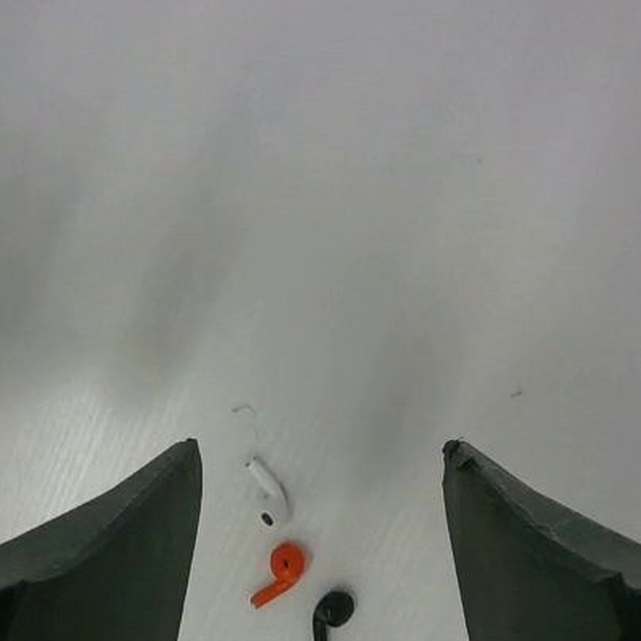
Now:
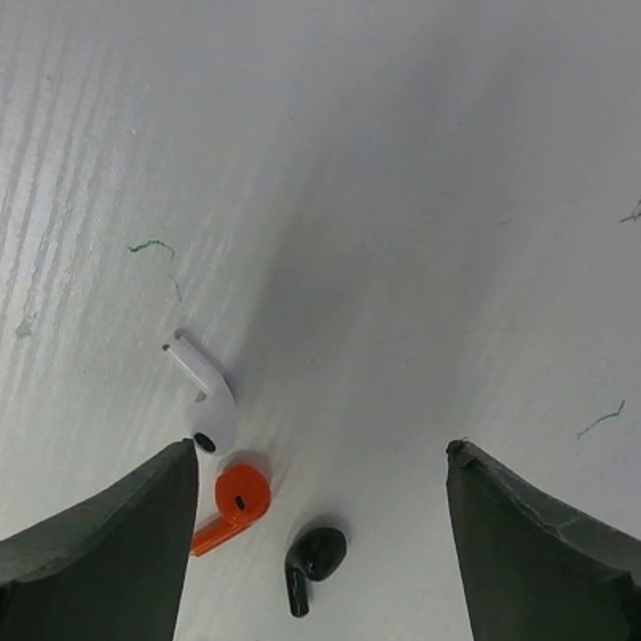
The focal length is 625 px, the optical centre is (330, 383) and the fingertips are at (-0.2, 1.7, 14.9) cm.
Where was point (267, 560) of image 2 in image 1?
[301, 615]
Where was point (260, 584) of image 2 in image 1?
[297, 635]
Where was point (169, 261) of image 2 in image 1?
[253, 417]
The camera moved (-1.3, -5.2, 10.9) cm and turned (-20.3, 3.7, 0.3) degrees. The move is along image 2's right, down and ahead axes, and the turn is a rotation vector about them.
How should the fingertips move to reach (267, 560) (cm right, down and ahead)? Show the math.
In image 1: (301, 615)
Lens distortion: small
Without the rotation = (301, 615) rotated by (20.3, -3.7, -0.3) degrees = (264, 384)
Disparity in y = 384 - 560 = -176 px
Pixels from centre = 384 - 383 = 1 px
Depth = (focal length · move down - pixels from centre · move ahead) / disparity = (625 · (-5.2) - 1 · 10.9) / (-176) = (-3250 - 10.9) / (-176) = -3260.9 / (-176) = 18.5 cm
Right of the camera = (x - centre x) · depth / focal length = (267 - 330) · 18.5 / 625 = -1.9 cm
Down from the camera = (y - centre y) · depth / focal length = (560 - 383) · 18.5 / 625 = 5.2 cm
Offset = (right, down, depth) - fingertips = (-1.9, 5.2, 18.5) - (-0.2, 1.7, 14.9) = (-1.7, 3.5, 3.6) cm
If I closed now, would that point be between the fingertips? no
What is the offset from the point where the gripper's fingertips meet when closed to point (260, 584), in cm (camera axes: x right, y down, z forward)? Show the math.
In image 1: (297, 635)
Lens distortion: small
Without the rotation = (297, 635) rotated by (20.3, -3.7, -0.3) degrees = (260, 402)
Disparity in y = 402 - 584 = -182 px
Pixels from centre = 402 - 383 = 19 px
Depth = (focal length · move down - pixels from centre · move ahead) / disparity = (625 · (-5.2) - 19 · 10.9) / (-182) = (-3250 - 207.1) / (-182) = -3457.1 / (-182) = 19.0 cm
Right of the camera = (x - centre x) · depth / focal length = (260 - 330) · 19.0 / 625 = -2.1 cm
Down from the camera = (y - centre y) · depth / focal length = (584 - 383) · 19.0 / 625 = 6.1 cm
Offset = (right, down, depth) - fingertips = (-2.1, 6.1, 19.0) - (-0.2, 1.7, 14.9) = (-1.9, 4.4, 4.1) cm
If I closed now, would that point be between the fingertips? no
